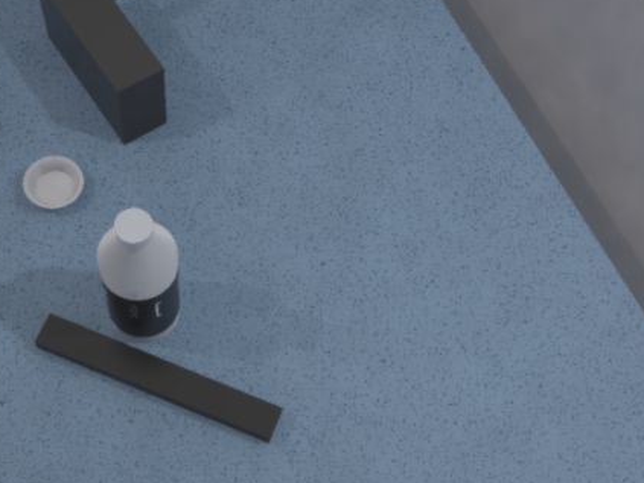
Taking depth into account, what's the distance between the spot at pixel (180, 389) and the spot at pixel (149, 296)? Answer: 10.7cm.
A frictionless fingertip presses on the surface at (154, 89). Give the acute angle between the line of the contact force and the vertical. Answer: 90 degrees.
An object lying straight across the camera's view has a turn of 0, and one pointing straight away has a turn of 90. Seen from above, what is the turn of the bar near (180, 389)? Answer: 20 degrees.
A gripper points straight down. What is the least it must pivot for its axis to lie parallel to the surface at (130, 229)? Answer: 90 degrees.
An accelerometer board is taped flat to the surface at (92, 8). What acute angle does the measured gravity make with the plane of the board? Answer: 90 degrees.
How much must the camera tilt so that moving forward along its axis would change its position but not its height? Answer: 63 degrees.
